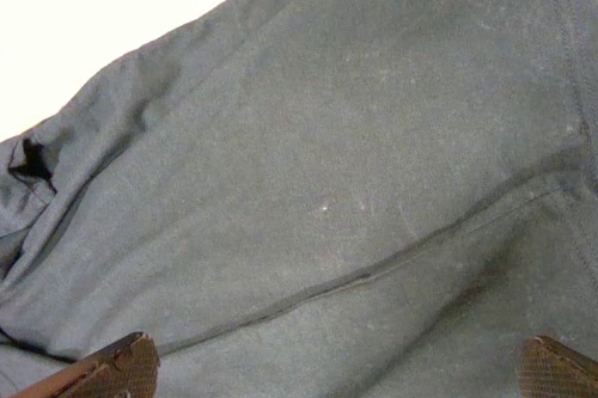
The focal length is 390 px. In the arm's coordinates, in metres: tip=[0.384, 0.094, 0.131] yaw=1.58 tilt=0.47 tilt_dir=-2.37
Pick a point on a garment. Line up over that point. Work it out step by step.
Garment: pixel (329, 193)
Where the gripper would land: (418, 252)
Error right in the picture ~ -0.056 m
Error up in the picture ~ 0.034 m
Picture right, in the arm's axes = (cos(yaw), sin(yaw)) = (cos(1.58), sin(1.58)) = (-0.009, 1.000)
Picture up, in the arm's axes = (-sin(yaw), cos(yaw)) = (-1.000, -0.009)
Move = error right * picture right + error up * picture up = -0.056 * (-0.009, 1.000) + 0.034 * (-1.000, -0.009) = (-0.033, -0.056) m
Target = tip + move = (0.384, 0.094) + (-0.033, -0.056) = (0.351, 0.038) m
Length of the move = sqrt((-0.033)**2 + (-0.056)**2) = 0.065 m
Lined up already (within 0.02 m)? 0.065 >= 0.02, so no
